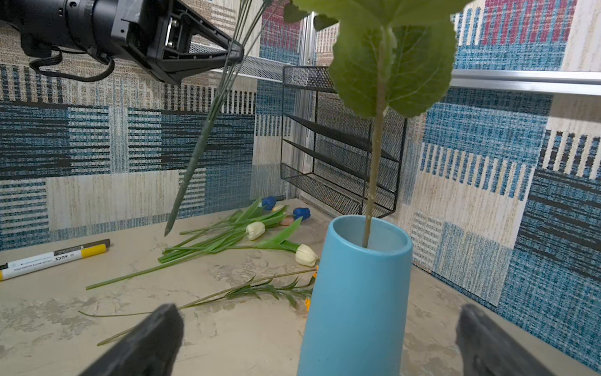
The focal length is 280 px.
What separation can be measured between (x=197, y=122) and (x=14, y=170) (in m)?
0.359

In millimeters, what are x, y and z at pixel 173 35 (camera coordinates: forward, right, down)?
(281, -126, -143)

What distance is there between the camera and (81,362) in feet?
1.227

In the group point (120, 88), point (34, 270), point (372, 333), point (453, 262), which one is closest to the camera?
point (372, 333)

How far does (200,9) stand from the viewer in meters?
0.685

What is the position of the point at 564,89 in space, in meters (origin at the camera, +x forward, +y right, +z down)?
(0.378, 0.383, -0.134)

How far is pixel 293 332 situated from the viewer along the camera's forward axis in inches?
17.23

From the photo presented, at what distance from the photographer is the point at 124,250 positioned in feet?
1.950

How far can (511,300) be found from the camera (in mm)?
518

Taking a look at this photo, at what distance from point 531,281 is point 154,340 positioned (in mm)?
613

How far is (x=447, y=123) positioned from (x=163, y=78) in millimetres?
529

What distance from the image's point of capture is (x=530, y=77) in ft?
1.341

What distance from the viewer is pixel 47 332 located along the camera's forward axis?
0.409 meters

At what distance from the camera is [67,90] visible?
60.2cm

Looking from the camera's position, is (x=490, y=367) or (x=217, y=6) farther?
(x=217, y=6)

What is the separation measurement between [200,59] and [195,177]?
55.9 cm

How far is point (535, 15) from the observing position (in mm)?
424

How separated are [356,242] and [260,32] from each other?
2.236 feet

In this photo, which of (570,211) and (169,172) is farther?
(169,172)

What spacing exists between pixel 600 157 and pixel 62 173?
3.241 feet

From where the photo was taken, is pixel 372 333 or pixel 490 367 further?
pixel 372 333

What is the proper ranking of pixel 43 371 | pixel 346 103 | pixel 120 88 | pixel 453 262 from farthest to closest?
1. pixel 120 88
2. pixel 453 262
3. pixel 43 371
4. pixel 346 103

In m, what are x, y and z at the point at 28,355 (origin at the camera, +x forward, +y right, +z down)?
(0.378, -0.321, 0.183)
